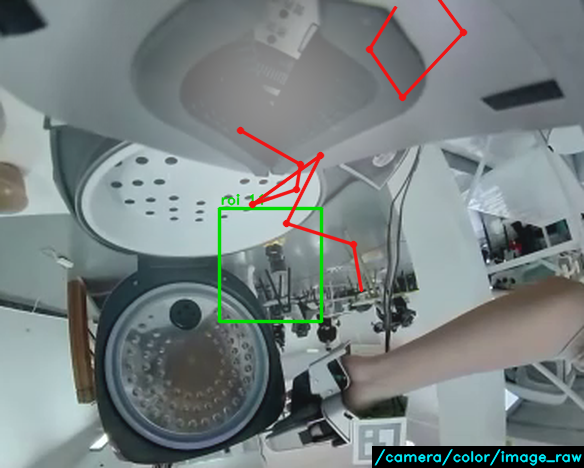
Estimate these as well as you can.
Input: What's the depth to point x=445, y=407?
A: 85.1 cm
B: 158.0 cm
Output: A: 85.1 cm
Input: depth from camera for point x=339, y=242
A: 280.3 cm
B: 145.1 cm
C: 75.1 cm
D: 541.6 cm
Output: A: 280.3 cm
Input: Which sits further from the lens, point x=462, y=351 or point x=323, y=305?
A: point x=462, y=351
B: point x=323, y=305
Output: B: point x=323, y=305
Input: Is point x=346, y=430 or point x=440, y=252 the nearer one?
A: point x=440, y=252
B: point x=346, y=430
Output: B: point x=346, y=430
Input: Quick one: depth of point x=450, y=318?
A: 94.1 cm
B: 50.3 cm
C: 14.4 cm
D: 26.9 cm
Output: A: 94.1 cm
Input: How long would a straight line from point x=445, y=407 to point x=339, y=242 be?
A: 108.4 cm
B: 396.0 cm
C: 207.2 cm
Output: C: 207.2 cm
